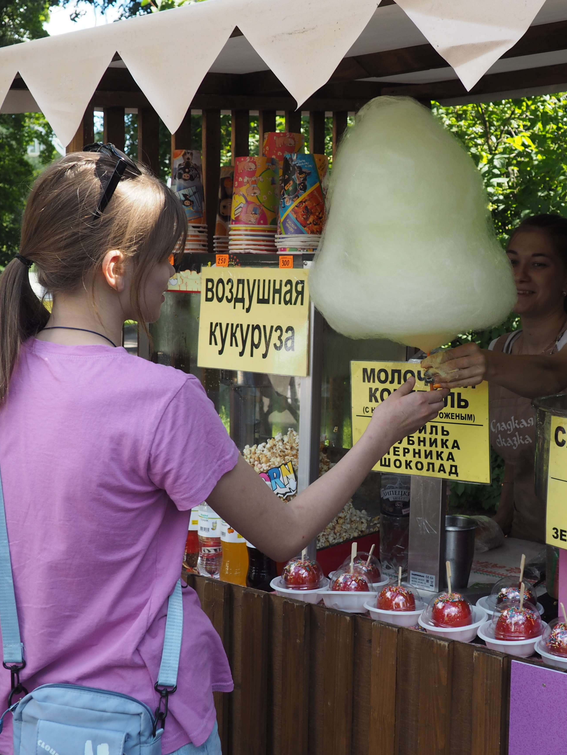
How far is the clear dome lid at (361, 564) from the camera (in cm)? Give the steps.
Endpoints: (336, 570), (381, 570)
Physical size ≈ 9.6 cm
Size in the image = 381 - 336 = 45 px
Focal length ≈ 820 px
Distance = focal length × physical size / size in the image = 820 × 9.6 / 45 = 174.9 cm
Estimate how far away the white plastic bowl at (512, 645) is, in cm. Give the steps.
Endpoints: (478, 629), (534, 650)
Physical size ≈ 10.7 cm
Size in the image = √((534 - 478)² + (650 - 629)²) = 60 px
Distance = focal length × physical size / size in the image = 820 × 10.7 / 60 = 146.2 cm
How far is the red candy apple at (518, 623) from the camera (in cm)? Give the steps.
Endpoints: (495, 623), (542, 623)
Physical size ≈ 8.4 cm
Size in the image = 542 - 495 = 47 px
Distance = focal length × physical size / size in the image = 820 × 8.4 / 47 = 146.6 cm
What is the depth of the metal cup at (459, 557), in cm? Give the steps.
Endpoints: (459, 515), (459, 591)
Physical size ≈ 16.6 cm
Size in the image = 591 - 515 = 76 px
Distance = focal length × physical size / size in the image = 820 × 16.6 / 76 = 179.1 cm
